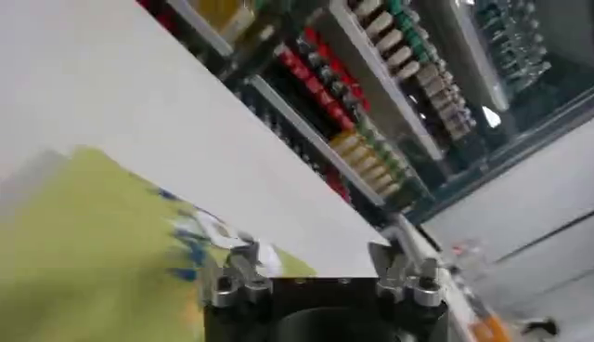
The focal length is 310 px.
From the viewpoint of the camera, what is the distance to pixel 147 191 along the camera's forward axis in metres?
0.26

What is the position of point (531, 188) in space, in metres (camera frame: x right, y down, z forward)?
(2.020, 0.114, 2.627)

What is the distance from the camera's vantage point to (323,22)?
1267mm

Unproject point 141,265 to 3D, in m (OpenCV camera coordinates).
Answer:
(-0.111, 0.064, 0.215)

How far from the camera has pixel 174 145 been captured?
0.34 meters

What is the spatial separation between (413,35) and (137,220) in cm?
118.4

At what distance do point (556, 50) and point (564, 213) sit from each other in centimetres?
209.8

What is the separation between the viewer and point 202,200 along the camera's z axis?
32.0cm

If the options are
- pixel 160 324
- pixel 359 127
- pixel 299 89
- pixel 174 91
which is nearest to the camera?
pixel 160 324

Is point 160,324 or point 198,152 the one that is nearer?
point 160,324

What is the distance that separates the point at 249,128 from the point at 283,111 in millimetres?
621

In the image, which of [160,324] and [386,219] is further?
[386,219]

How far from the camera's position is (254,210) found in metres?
0.39

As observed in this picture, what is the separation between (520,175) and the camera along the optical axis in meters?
2.58

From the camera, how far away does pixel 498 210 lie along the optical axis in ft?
8.96

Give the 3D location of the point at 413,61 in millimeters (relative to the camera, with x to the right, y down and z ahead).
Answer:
(444, -434, 1171)

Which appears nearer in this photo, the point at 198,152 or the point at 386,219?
the point at 198,152

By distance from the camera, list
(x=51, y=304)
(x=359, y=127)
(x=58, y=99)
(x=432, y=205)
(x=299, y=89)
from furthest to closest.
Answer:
(x=432, y=205), (x=359, y=127), (x=299, y=89), (x=58, y=99), (x=51, y=304)

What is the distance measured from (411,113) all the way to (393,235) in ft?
1.77

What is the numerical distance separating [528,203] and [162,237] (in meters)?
3.27

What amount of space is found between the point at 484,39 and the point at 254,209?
4.198 feet

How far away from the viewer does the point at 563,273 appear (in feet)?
9.90

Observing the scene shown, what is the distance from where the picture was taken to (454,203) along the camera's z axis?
2699 mm
